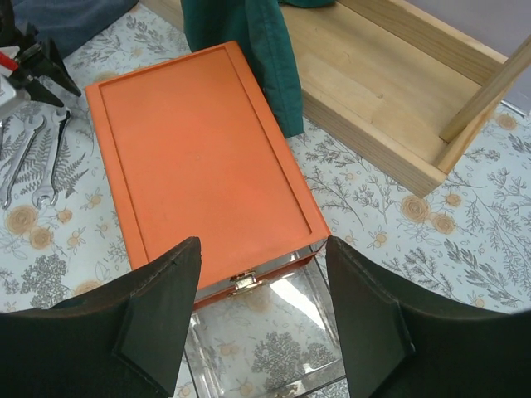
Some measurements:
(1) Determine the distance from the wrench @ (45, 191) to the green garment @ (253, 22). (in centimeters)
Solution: I'd say 35.7 cm.
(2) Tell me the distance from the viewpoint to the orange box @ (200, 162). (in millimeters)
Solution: That's 297 mm.
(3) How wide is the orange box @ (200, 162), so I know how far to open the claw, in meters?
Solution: Something like 0.161 m.
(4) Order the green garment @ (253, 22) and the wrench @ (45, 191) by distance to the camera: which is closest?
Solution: The green garment is in front.
